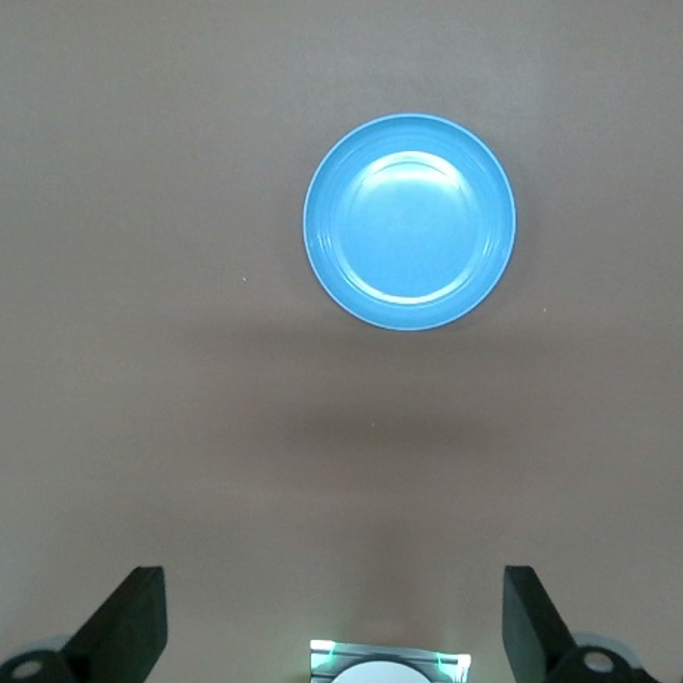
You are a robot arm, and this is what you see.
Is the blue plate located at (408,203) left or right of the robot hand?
right
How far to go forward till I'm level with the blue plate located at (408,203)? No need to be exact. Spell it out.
forty centimetres
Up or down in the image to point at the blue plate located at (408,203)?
up
